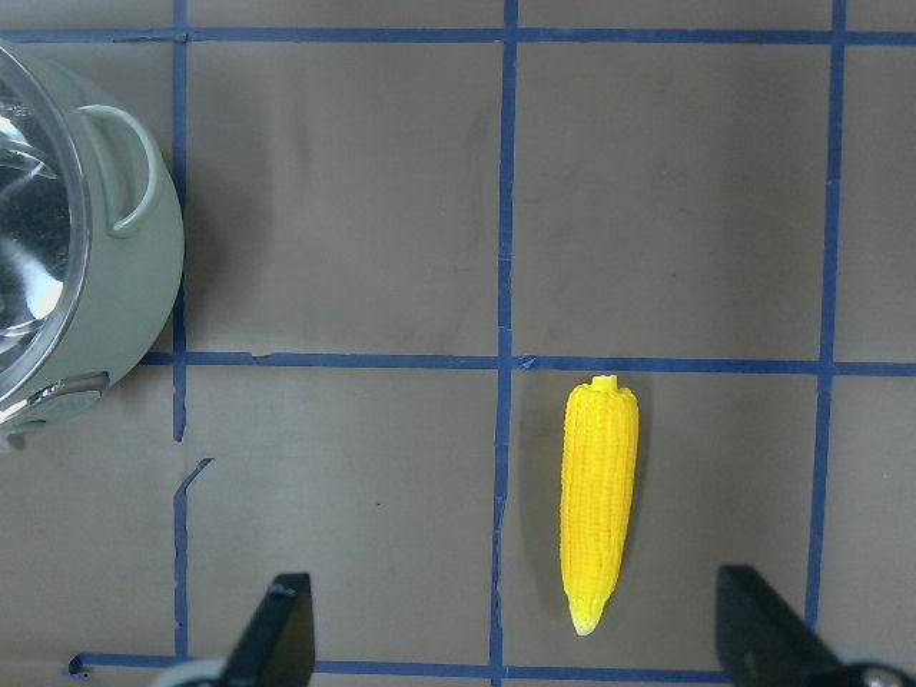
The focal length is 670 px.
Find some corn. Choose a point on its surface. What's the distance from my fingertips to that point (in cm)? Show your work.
Where the fingertips would meet: at (510, 585), depth ~ 16.0 cm
Corn: at (603, 411), depth ~ 45.0 cm
Ahead = object depth - fingertip depth = 45.0 - 16.0 = 29.0 cm
Right of the fingertips ~ 8.5 cm
Down from the fingertips ~ -1.4 cm
Total distance = sqrt(ahead**2 + right**2 + down**2) = sqrt(29.0**2 + 8.5**2 + (-1.4)**2) = 30.3 cm
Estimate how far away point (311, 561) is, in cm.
50.7
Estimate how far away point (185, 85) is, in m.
0.487
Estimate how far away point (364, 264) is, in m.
0.492
